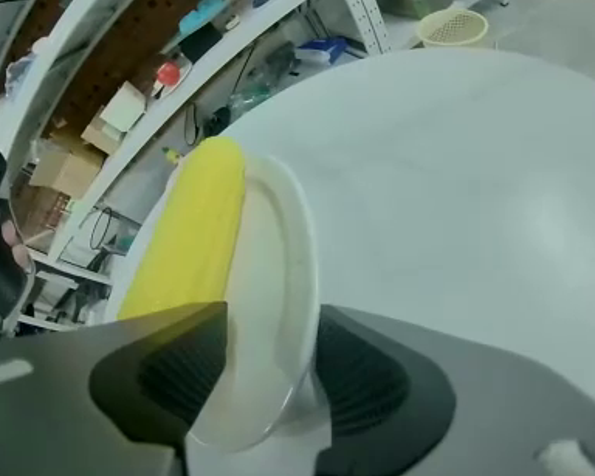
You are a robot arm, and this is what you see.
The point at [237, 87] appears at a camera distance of 40.6 inches.
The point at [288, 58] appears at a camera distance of 38.3 inches.
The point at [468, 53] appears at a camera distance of 4.2 inches.
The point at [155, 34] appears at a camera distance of 31.0 inches.
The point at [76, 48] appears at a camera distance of 21.3 inches.
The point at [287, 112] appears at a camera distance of 7.0 inches.
